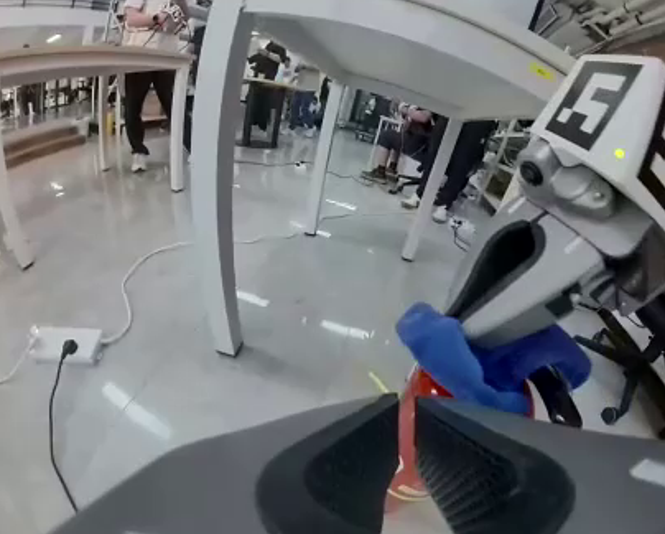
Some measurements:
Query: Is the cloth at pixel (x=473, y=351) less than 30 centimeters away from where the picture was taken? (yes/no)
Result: yes
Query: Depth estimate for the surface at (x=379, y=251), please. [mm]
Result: 1249 millimeters
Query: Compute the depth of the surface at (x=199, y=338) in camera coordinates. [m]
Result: 0.669 meters
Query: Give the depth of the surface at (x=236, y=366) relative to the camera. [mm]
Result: 618 millimeters
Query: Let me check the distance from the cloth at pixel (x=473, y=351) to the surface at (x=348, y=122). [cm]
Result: 503.9 centimeters
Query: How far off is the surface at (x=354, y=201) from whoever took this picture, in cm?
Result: 182.3 centimeters
